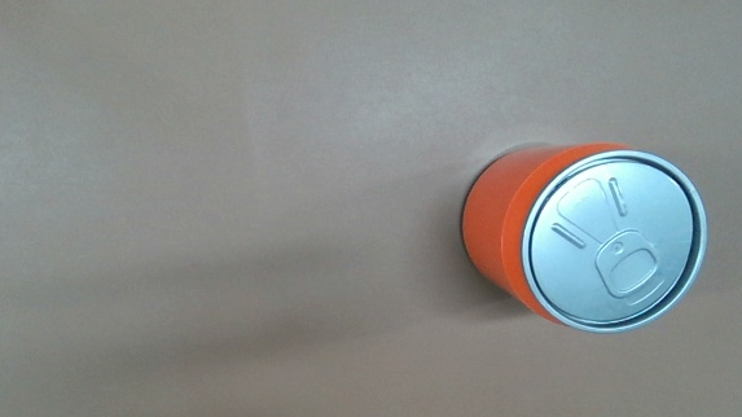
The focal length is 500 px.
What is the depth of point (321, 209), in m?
0.64
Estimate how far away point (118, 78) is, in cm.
60.9
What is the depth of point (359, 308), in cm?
67.1
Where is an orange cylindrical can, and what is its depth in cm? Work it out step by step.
Pixel: (566, 225)
Edges: (584, 144), (584, 329)
Span in the image = 329 - 144 = 185 px
Physical span ≈ 16.7 cm
Distance = focal length * physical span / span in the image = 500 * 16.7 / 185 = 45.1 cm
